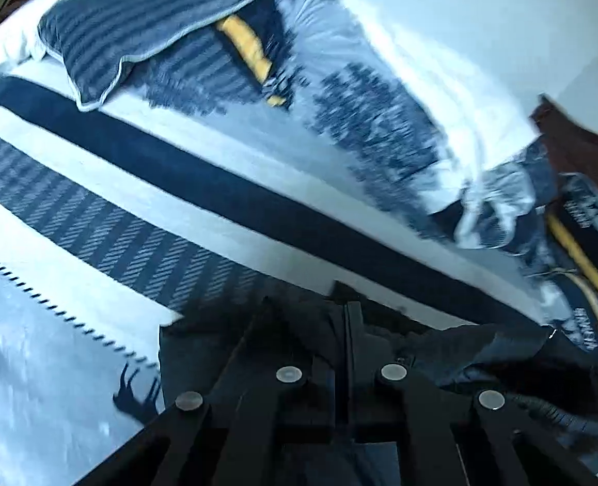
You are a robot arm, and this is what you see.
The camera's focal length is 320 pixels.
Question: which one closer to camera, the point at (481,272) or the point at (434,412)?
Answer: The point at (434,412)

Question: Taking 30 centimeters as the threshold, is the point at (147,71) beyond it from the camera? Answer yes or no.
Answer: Yes

Question: what is the distance from camera to the point at (387,183) minus the distance to the point at (114,205)
Answer: About 33.4 centimeters

Question: How distant is the point at (434,412) from the point at (278,54)?
Answer: About 75.5 centimeters

Question: how far away is the point at (147,71) from the point at (114,205)
Answer: About 36.0 centimeters

Question: How far is the point at (278,54) from where the picture was taken?
Answer: About 64.3 centimeters

Question: Tell me how far it is between the point at (563,33) and the point at (481,272).
Answer: About 176.7 centimeters

Question: Could you estimate how far the point at (563,33) is from the camera?
Answer: About 107.3 centimeters

